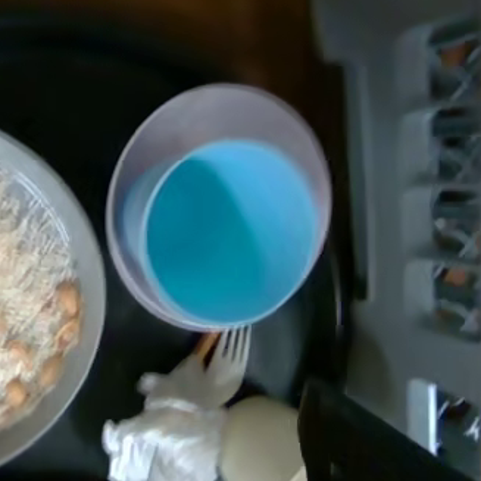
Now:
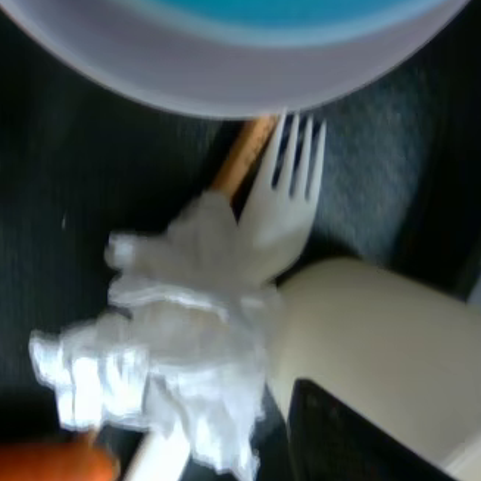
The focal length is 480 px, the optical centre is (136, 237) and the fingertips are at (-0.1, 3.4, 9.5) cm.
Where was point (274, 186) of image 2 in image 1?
[223, 355]
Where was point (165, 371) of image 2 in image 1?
[170, 441]
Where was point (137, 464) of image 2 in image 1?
out of view
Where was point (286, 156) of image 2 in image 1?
[230, 341]
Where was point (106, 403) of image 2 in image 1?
[129, 471]
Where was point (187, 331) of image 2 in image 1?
[182, 422]
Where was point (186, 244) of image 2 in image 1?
[180, 381]
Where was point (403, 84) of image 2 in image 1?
[287, 308]
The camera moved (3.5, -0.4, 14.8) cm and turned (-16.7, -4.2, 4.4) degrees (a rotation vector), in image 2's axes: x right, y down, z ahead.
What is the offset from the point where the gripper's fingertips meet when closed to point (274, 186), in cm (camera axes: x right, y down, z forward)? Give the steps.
In image 1: (223, 355)
Lens distortion: small, but there's too little parallax to triangulate reliably
Depth ≈ 14.6 cm
Right of the camera = (x - centre x) * depth / focal length = (274 - 136) * 14.6 / 480 = 4.2 cm
Down from the camera = (y - centre y) * depth / focal length = (186 - 237) * 14.6 / 480 = -1.6 cm
Offset = (right, down, depth) - fingertips = (4.2, -1.6, 14.6) - (-0.1, 3.4, 9.5) = (4.3, -5.0, 5.1) cm
Between the fingers? no
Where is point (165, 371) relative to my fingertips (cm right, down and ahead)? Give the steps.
In image 1: (170, 441)
Lens distortion: small
Corrected for the turn = (170, 441) rotated by (16.7, 4.2, -4.4) degrees = (211, 287)
Shift in y = 287 - 371 = -84 px
Pixels from centre = 287 - 237 = 50 px
Depth = (focal length * move down - pixels from centre * move ahead) / shift = (480 * (-0.4) - 50 * 14.8) / (-84) = (-192 - 740) / (-84) = -932 / (-84) = 11.1 cm
Right of the camera = (x - centre x) * depth / focal length = (165 - 136) * 11.1 / 480 = 0.7 cm
Down from the camera = (y - centre y) * depth / focal length = (371 - 237) * 11.1 / 480 = 3.1 cm
Offset = (right, down, depth) - fingertips = (0.7, 3.1, 11.1) - (-0.1, 3.4, 9.5) = (0.8, -0.3, 1.6) cm
Between the fingers? no
